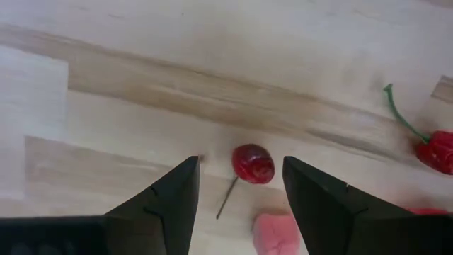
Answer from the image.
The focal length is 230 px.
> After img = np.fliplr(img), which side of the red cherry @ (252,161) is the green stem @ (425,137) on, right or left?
left
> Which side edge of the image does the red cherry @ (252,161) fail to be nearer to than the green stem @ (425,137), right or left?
right
